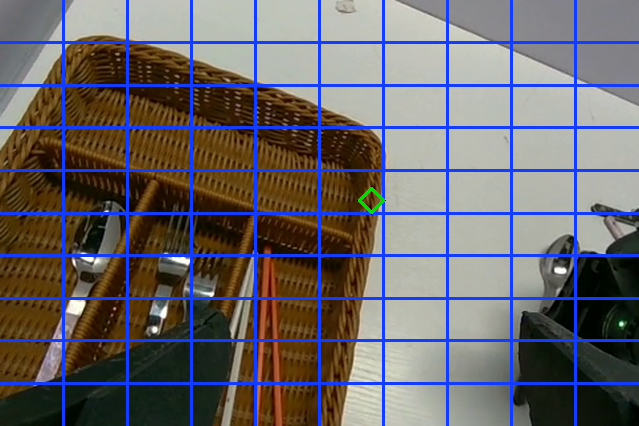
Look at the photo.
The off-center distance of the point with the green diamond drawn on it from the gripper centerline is 1.5 cm to the left.
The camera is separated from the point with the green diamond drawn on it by 48.2 cm.
